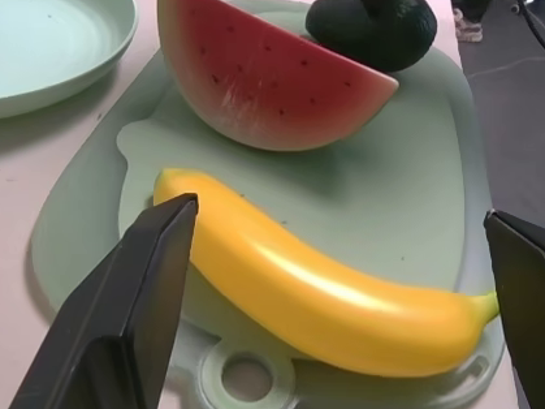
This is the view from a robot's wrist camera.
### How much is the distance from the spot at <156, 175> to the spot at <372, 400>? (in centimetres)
That's roughly 14.6 centimetres.

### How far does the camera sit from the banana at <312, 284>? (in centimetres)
The camera is 18.6 centimetres from the banana at <312, 284>.

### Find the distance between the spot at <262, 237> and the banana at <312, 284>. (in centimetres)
Best guess: 2.8 centimetres.

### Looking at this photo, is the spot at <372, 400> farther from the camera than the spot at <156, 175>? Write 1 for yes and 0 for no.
0

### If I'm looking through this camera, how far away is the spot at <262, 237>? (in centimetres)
19.9 centimetres.

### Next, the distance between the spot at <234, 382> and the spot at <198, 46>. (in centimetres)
My estimate is 16.8 centimetres.

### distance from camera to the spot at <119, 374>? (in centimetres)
8.4 centimetres, roughly.

